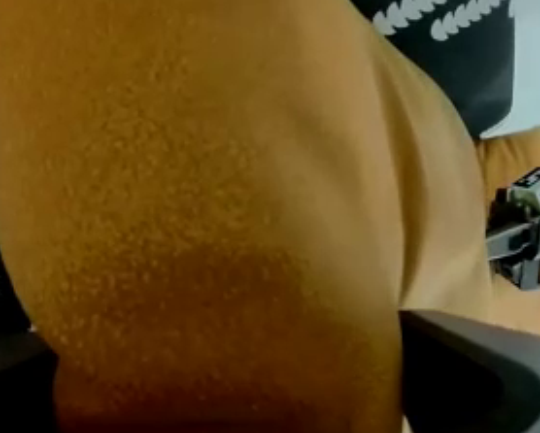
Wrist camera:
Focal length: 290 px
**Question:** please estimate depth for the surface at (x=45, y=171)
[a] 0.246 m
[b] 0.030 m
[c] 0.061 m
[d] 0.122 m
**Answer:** c

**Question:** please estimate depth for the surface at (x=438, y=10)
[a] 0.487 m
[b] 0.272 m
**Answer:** b

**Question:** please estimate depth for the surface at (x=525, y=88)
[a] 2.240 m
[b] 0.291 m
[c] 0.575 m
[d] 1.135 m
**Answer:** c

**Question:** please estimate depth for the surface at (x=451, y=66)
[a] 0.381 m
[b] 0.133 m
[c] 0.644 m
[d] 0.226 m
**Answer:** a

